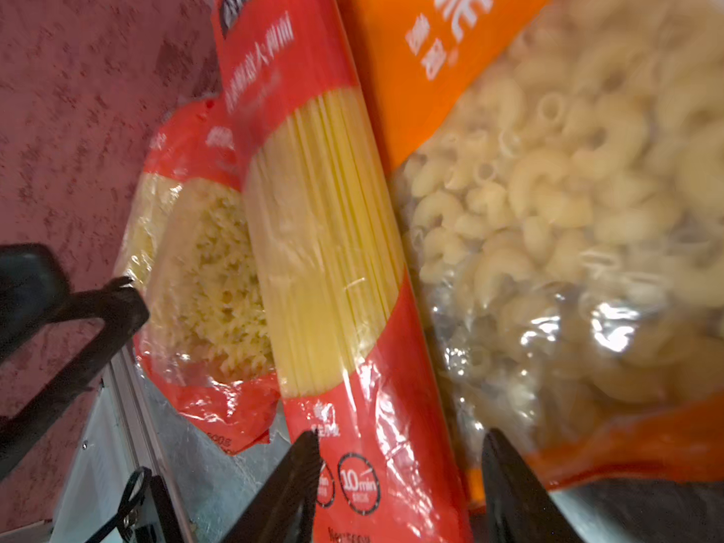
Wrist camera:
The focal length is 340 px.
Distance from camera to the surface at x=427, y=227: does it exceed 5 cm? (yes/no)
Yes

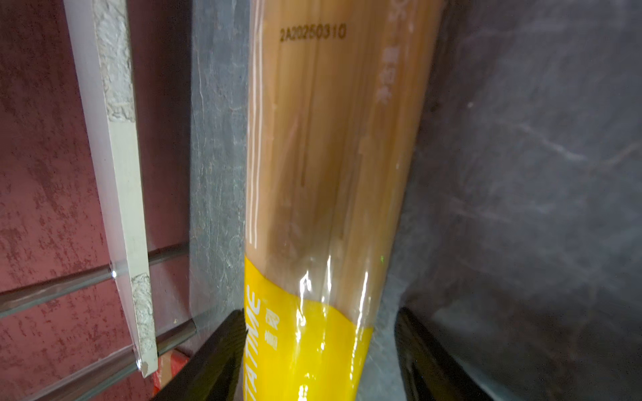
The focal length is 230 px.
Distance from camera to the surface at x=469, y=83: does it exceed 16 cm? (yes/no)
No

